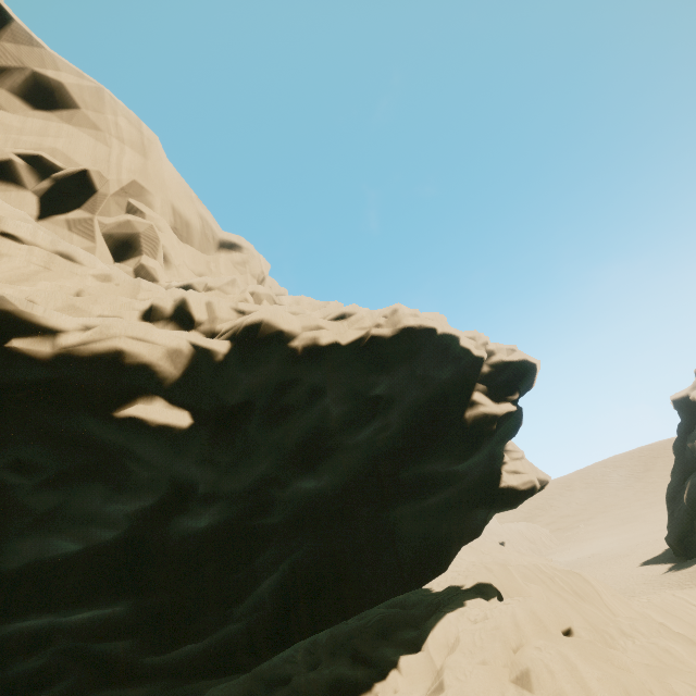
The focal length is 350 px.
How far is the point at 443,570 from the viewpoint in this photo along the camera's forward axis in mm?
13648

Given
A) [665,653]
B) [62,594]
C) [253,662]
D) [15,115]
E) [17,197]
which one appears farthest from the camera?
[15,115]

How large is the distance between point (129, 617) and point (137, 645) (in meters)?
0.77

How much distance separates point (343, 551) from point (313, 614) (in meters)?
1.86

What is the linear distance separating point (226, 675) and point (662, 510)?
3983 inches

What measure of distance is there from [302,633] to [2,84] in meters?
28.2

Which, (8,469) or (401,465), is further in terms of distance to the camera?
(401,465)

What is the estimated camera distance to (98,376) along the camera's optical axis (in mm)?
5910

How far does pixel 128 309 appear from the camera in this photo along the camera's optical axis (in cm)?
837

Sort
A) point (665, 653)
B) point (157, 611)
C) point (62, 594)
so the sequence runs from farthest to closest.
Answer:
point (665, 653)
point (157, 611)
point (62, 594)

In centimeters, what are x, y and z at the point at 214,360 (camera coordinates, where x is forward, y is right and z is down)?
(725, -278, 26)

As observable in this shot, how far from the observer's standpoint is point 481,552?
29.6 metres

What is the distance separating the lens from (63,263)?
9.77 m

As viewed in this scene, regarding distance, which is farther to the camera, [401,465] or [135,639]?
[401,465]

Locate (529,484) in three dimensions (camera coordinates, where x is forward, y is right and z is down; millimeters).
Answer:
(13508, 7028, 5298)

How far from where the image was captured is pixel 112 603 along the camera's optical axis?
7.09 metres

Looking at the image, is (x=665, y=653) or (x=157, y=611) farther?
(x=665, y=653)

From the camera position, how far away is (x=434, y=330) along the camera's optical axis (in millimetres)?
9781

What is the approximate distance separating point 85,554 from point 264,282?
97.7 feet

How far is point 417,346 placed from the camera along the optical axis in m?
9.77

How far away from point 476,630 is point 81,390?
10.7 m

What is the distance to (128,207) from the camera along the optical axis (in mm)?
19484

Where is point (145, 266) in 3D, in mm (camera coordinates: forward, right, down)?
(19484, -11356, -4536)
